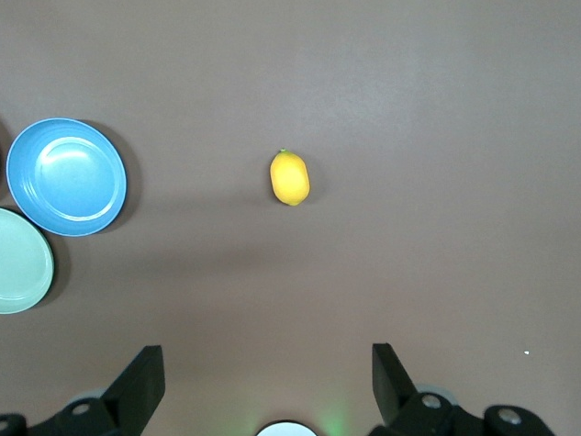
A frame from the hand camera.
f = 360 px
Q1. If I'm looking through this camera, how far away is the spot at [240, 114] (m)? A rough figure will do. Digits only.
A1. 0.60

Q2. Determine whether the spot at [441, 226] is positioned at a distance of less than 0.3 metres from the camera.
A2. no

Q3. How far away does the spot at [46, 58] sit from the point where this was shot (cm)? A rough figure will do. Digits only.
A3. 58

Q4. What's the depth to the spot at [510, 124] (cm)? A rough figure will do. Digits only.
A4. 59

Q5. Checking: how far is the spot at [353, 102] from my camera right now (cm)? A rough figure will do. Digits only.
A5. 59

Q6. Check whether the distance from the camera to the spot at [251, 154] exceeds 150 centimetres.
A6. no

